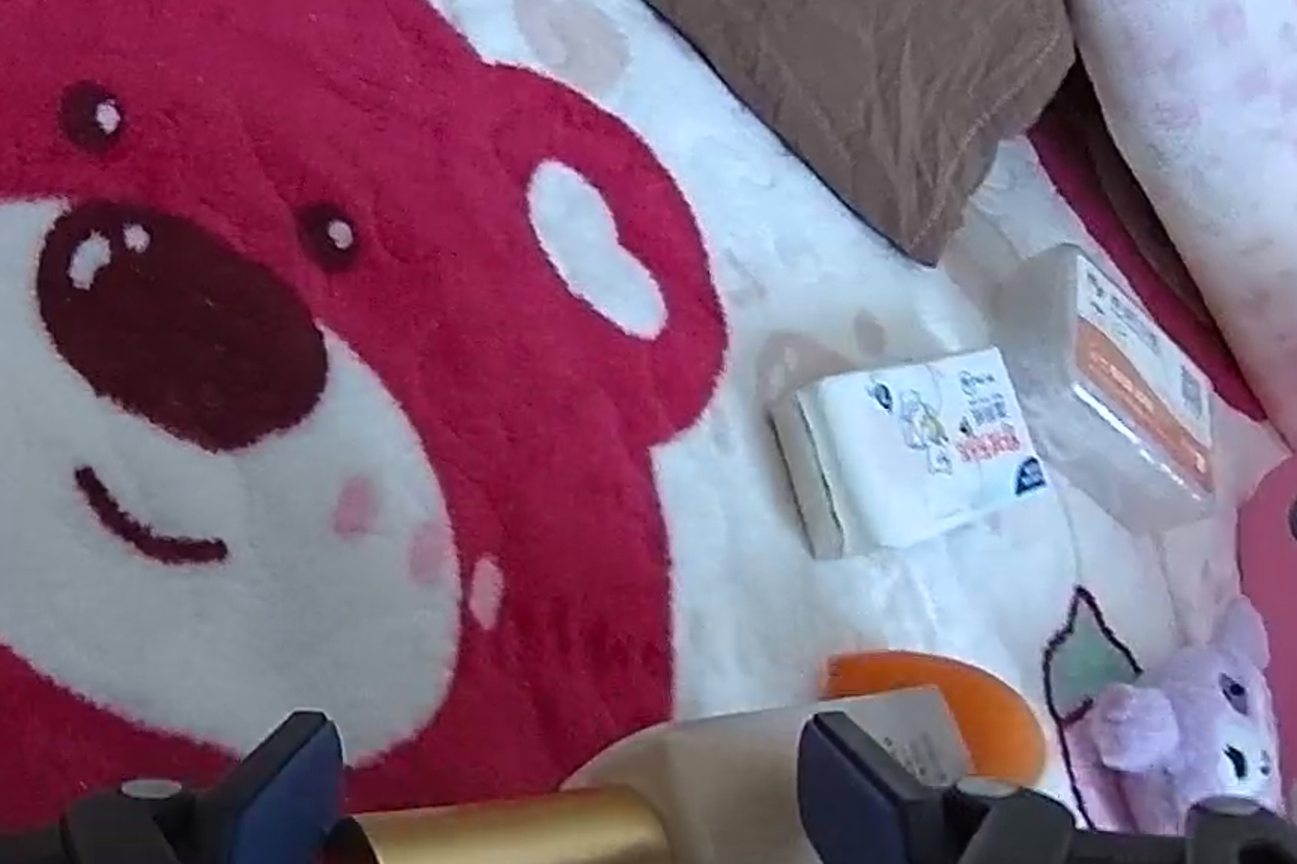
Query: If the robot grabbed at the view's centre and missed the tissue pack, on which side of the tissue pack did that attempt land, right or left?
Result: left
Query: Moving at the same steady speed straight from the camera, which could the gripper reach first, the tissue pack or the bottle at pixel 713,804?
Result: the bottle
Query: Starting at the tissue pack and applying the offset to the bottle at pixel 713,804 twice, on which side of the bottle at pixel 713,804 do you land, left or right?
Result: left
Query: Moving the tissue pack and the bottle at pixel 713,804 only sideways so that one eclipses the other as seen from the camera, which gets eclipsed, the tissue pack or the bottle at pixel 713,804?
Result: the tissue pack
